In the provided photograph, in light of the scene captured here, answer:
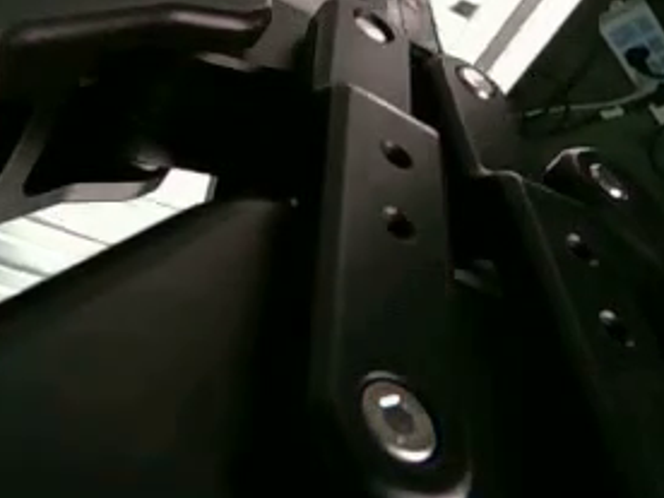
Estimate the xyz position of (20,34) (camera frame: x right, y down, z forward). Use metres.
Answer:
(-0.030, -0.021, 0.089)

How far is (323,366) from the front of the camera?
72 mm

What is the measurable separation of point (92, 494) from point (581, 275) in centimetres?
5.8

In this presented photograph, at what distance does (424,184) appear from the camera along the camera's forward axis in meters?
0.101

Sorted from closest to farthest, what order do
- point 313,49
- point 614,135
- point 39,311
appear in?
point 39,311 < point 313,49 < point 614,135

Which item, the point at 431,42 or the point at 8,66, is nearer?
the point at 8,66

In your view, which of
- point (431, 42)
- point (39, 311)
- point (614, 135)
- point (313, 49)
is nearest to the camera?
point (39, 311)

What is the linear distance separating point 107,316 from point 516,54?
361 mm

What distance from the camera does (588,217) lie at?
0.114 m

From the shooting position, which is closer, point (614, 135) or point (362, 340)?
point (362, 340)

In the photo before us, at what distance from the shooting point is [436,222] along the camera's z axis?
9.6cm

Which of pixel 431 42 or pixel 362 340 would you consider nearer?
pixel 362 340

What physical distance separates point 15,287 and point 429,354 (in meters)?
0.473

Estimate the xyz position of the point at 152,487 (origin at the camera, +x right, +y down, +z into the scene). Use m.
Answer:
(-0.012, 0.016, 0.066)

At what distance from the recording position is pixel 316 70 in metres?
0.115

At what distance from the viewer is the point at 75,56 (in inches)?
3.85

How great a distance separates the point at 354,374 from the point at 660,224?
0.230 feet

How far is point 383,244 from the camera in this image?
88 millimetres

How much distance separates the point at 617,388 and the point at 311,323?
0.100ft

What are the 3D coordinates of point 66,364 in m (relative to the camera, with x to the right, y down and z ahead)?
(-0.019, 0.008, 0.069)

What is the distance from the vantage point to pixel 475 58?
0.412 metres

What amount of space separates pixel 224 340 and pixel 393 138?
1.37 inches

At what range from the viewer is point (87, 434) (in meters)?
0.066
